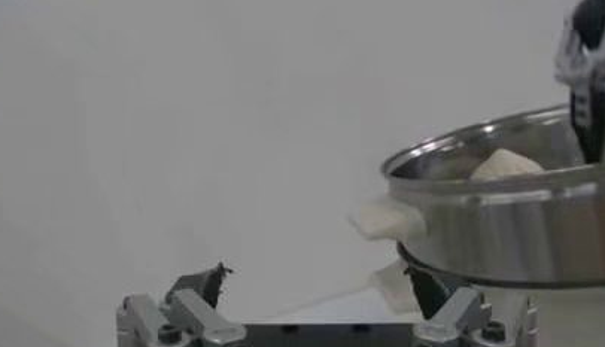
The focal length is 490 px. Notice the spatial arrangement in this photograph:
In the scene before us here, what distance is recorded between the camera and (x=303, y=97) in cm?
68.1

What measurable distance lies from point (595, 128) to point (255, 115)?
42.3cm

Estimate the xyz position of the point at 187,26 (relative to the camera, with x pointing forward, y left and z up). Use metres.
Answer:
(0.638, 0.152, 0.193)

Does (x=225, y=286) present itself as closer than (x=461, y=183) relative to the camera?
No

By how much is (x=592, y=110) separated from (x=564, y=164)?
0.560ft

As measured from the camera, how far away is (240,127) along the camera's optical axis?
66.6cm

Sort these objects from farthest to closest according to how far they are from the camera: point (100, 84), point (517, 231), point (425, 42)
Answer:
1. point (425, 42)
2. point (100, 84)
3. point (517, 231)

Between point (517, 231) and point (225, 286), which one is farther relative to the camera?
point (225, 286)

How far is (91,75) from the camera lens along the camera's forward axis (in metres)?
0.619

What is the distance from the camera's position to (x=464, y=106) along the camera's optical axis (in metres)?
0.746

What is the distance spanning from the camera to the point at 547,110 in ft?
1.648

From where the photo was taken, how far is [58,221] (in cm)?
63.1

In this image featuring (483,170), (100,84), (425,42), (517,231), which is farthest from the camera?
(425,42)

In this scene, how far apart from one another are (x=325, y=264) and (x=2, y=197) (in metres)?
0.439

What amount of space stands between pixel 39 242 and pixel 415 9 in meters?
0.605

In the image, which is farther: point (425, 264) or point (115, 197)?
point (115, 197)

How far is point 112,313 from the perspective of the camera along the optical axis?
657mm

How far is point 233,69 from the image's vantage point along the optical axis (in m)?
0.656

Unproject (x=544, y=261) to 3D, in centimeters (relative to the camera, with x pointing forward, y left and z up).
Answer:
(29.2, -14.2, -5.2)

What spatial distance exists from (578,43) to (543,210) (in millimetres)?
137

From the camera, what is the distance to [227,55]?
653 mm

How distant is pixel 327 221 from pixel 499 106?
32.3cm

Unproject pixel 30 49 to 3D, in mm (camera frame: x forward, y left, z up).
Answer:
(601, 341, 155)
